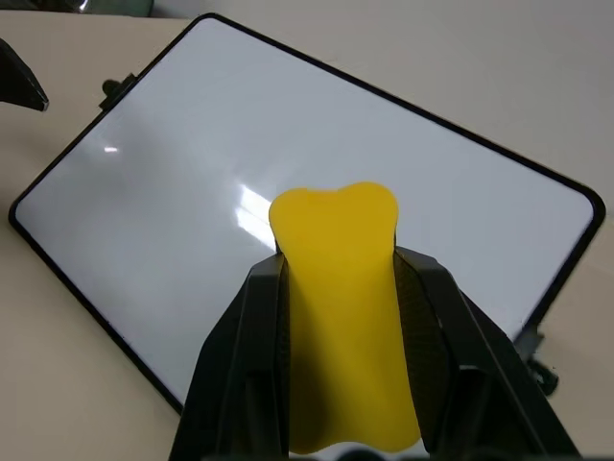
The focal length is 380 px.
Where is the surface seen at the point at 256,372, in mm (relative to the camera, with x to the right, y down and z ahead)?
(-7, 23, 61)

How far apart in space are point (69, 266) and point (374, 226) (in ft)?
0.66

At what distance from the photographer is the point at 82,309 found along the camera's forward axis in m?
0.21

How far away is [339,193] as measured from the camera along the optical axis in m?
0.11

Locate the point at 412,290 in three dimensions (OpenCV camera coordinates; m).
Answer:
(0.024, 0.013, 0.081)

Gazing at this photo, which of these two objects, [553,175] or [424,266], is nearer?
[424,266]

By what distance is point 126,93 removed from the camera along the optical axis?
259 millimetres

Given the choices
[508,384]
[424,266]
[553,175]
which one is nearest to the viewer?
[508,384]

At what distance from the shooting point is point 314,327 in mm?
90

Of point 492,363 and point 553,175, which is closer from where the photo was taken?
point 492,363

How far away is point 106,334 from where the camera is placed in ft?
0.67

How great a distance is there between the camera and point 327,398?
0.284 feet

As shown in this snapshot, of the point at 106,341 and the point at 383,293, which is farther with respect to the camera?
the point at 106,341

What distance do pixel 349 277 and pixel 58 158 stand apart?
244 mm

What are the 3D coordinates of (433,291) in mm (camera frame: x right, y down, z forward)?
(25, 12, 72)

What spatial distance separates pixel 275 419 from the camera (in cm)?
6.3

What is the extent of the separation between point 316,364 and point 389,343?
18 millimetres

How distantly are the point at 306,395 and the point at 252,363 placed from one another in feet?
0.10

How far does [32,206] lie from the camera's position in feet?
0.80

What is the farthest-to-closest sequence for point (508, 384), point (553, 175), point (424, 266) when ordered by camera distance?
point (553, 175) > point (424, 266) > point (508, 384)

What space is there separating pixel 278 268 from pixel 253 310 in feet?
0.06

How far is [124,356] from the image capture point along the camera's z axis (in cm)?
19.9

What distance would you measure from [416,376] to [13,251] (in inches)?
9.71
